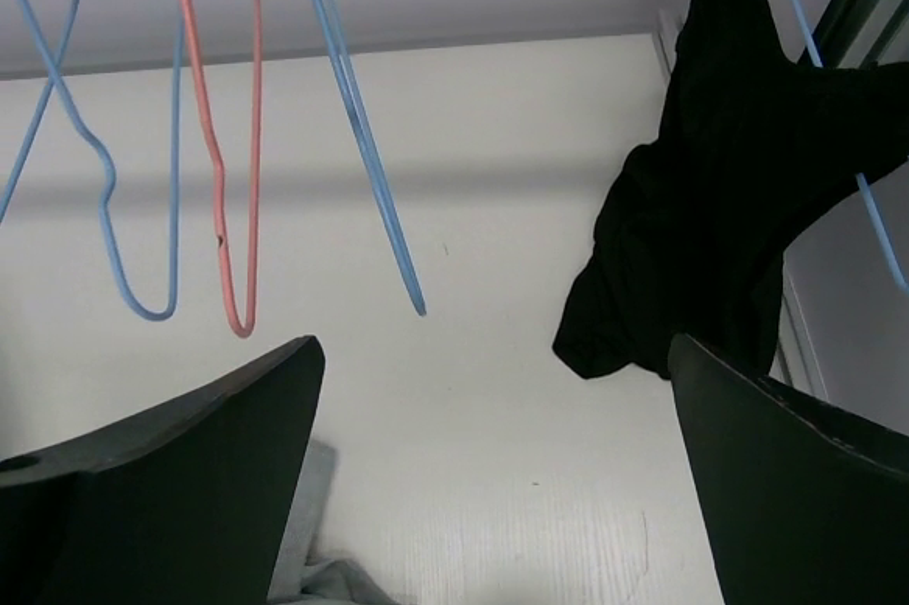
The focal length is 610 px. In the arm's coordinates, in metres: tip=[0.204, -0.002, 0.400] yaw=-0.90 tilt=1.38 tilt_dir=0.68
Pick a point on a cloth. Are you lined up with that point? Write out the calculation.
Cloth: pixel (326, 602)
Going straight down, the gripper lands at: (513, 533)
Offset right in the picture ~ -0.136 m
Offset up in the picture ~ -0.051 m
Picture right, in the arm's axes = (cos(yaw), sin(yaw)) = (cos(-0.90), sin(-0.90)) = (0.622, -0.783)
Picture up, in the arm's axes = (-sin(yaw), cos(yaw)) = (0.783, 0.622)
Move = offset right * picture right + offset up * picture up = -0.136 * (0.622, -0.783) + (-0.051) * (0.783, 0.622) = (-0.125, 0.075) m
New position = tip + move = (0.204, -0.002) + (-0.125, 0.075) = (0.079, 0.073) m
Distance to move = sqrt((-0.125)**2 + 0.075**2) = 0.146 m
Lined up (within 0.02 m)? 0.146 >= 0.02, so no
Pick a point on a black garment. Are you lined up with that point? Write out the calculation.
Black garment: pixel (768, 139)
Going straight down, the gripper lands at: (513, 533)
Offset right in the picture ~ 0.154 m
Offset up in the picture ~ 0.186 m
Picture right, in the arm's axes = (cos(yaw), sin(yaw)) = (cos(-0.90), sin(-0.90)) = (0.622, -0.783)
Picture up, in the arm's axes = (-sin(yaw), cos(yaw)) = (0.783, 0.622)
Move = offset right * picture right + offset up * picture up = 0.154 * (0.622, -0.783) + 0.186 * (0.783, 0.622) = (0.241, -0.005) m
New position = tip + move = (0.204, -0.002) + (0.241, -0.005) = (0.445, -0.007) m
Distance to move = sqrt(0.241**2 + (-0.005)**2) = 0.241 m
Lined up (within 0.02 m)? 0.241 >= 0.02, so no
